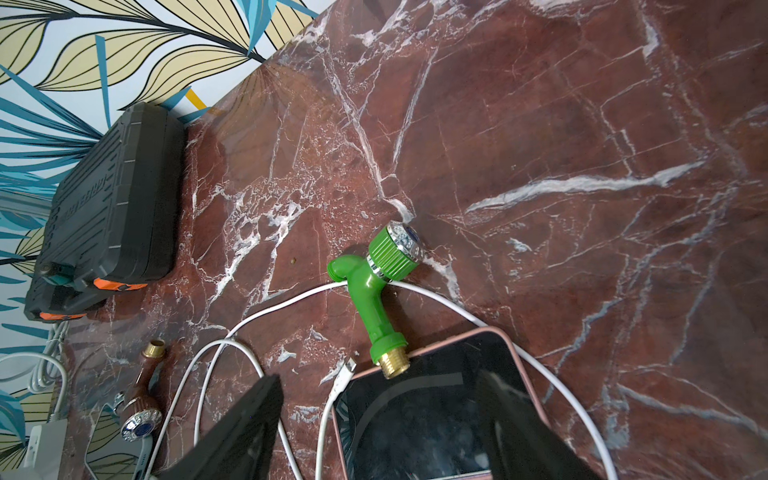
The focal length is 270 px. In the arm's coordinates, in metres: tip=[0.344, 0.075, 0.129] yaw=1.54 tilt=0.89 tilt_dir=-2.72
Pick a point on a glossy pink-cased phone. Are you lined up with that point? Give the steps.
Glossy pink-cased phone: pixel (433, 347)
Spot straight below the gripper: (453, 361)
Error right in the picture ≈ -0.013 m
Error up in the picture ≈ 0.008 m
Picture right, in the arm's axes = (cos(yaw), sin(yaw)) = (cos(1.54), sin(1.54)) = (0.031, 1.000)
Picture up, in the arm's axes = (-sin(yaw), cos(yaw)) = (-1.000, 0.031)
Move = error right × picture right + error up × picture up = -0.013 × (0.031, 1.000) + 0.008 × (-1.000, 0.031) = (-0.008, -0.013) m
Goal = tip + move = (0.344, 0.075) + (-0.008, -0.013) = (0.336, 0.062) m
Length of the move = √((-0.008)² + (-0.013)²) = 0.015 m
Lined up (within 0.02 m)? 0.015 < 0.02, so yes
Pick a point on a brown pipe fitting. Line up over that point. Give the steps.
Brown pipe fitting: pixel (140, 412)
Spot straight below the gripper: (453, 361)
Error right in the picture ≈ -0.381 m
Error up in the picture ≈ -0.074 m
Picture right, in the arm's axes = (cos(yaw), sin(yaw)) = (cos(1.54), sin(1.54)) = (0.031, 1.000)
Picture up, in the arm's axes = (-sin(yaw), cos(yaw)) = (-1.000, 0.031)
Move = error right × picture right + error up × picture up = -0.381 × (0.031, 1.000) + (-0.074) × (-1.000, 0.031) = (0.062, -0.383) m
Goal = tip + move = (0.344, 0.075) + (0.062, -0.383) = (0.406, -0.308) m
Length of the move = √(0.062² + (-0.383)²) = 0.388 m
Lined up before the move (within 0.02 m)? 0.388 ≥ 0.02, so no
